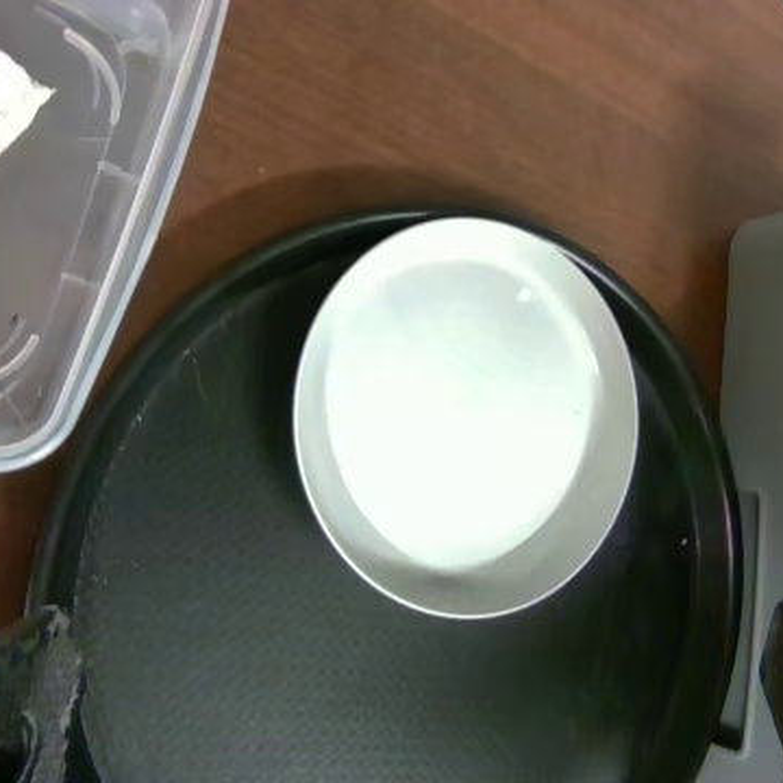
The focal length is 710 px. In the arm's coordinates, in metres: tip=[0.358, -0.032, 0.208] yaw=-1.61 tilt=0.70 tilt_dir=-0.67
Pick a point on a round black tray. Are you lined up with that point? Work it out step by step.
Round black tray: pixel (166, 588)
Going straight down, the gripper lands at: (189, 516)
Gap right in the image ≈ -0.008 m
Gap up in the image ≈ -0.028 m
Image right, in the arm's axes = (cos(yaw), sin(yaw)) = (cos(-1.61), sin(-1.61)) = (-0.039, -0.999)
Image up, in the arm's axes = (-sin(yaw), cos(yaw)) = (0.999, -0.039)
Move = gap right × image right + gap up × image up = -0.008 × (-0.039, -0.999) + (-0.028) × (0.999, -0.039) = (-0.028, 0.009) m
Target = tip + move = (0.358, -0.032) + (-0.028, 0.009) = (0.330, -0.023) m
Length of the move = √((-0.028)² + 0.009²) = 0.029 m
Lined up (within 0.02 m)? 0.029 ≥ 0.02, so no
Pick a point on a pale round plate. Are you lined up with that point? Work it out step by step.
Pale round plate: pixel (466, 414)
Going straight down, the gripper lands at: (189, 516)
Gap right in the image ≈ 0.130 m
Gap up in the image ≈ 0.047 m
Image right, in the arm's axes = (cos(yaw), sin(yaw)) = (cos(-1.61), sin(-1.61)) = (-0.039, -0.999)
Image up, in the arm's axes = (-sin(yaw), cos(yaw)) = (0.999, -0.039)
Move = gap right × image right + gap up × image up = 0.130 × (-0.039, -0.999) + 0.047 × (0.999, -0.039) = (0.042, -0.132) m
Target = tip + move = (0.358, -0.032) + (0.042, -0.132) = (0.400, -0.164) m
Length of the move = √(0.042² + (-0.132)²) = 0.139 m
Lined up (within 0.02 m)? 0.139 ≥ 0.02, so no
